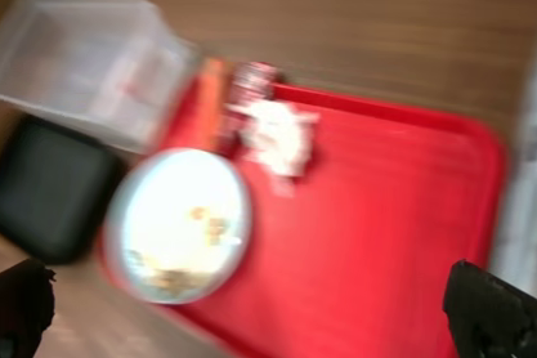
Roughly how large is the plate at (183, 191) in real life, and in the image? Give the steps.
Real size ≈ 18.4 cm
Opposite edges: (177, 150), (177, 303)
Size in pixels = 303 − 150 = 153 px
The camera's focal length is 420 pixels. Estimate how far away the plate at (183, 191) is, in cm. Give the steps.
Depth = focal length × real size / size in pixels = 420 × 18.4 / 153 = 50.5 cm
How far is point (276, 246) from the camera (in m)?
0.46
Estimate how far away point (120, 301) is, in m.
0.52
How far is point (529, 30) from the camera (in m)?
0.44
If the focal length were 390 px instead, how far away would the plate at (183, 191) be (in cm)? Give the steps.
Depth = focal length × real size / size in pixels = 390 × 18.4 / 153 = 46.9 cm
